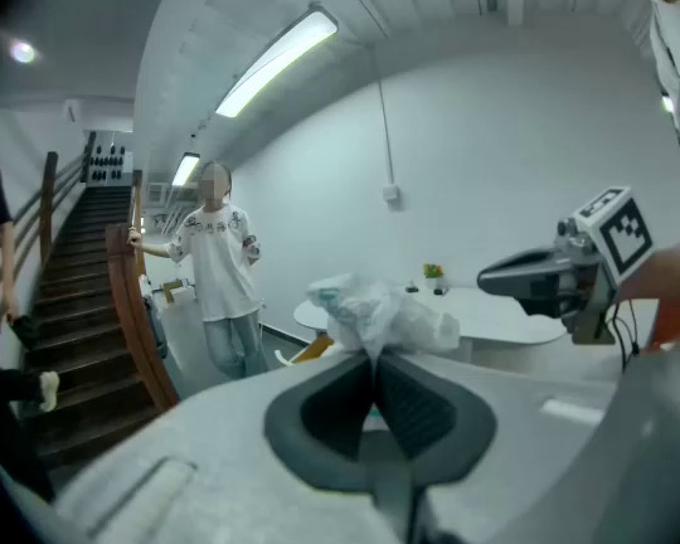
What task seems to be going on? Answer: A gripper seems to be picking up or moving a crumpled plastic bag.
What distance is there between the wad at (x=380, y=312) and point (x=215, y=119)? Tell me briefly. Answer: Best guess: 257.5 cm.
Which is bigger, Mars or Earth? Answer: Earth is bigger, with about twice the diameter of Mars.
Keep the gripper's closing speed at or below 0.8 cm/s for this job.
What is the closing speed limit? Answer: 0.8 cm/s
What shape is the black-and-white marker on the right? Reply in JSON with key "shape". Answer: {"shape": "square"}
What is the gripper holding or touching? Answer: A crumpled, whitish plastic bag
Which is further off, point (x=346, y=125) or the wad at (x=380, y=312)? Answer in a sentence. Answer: Point (x=346, y=125) is the more distant one.
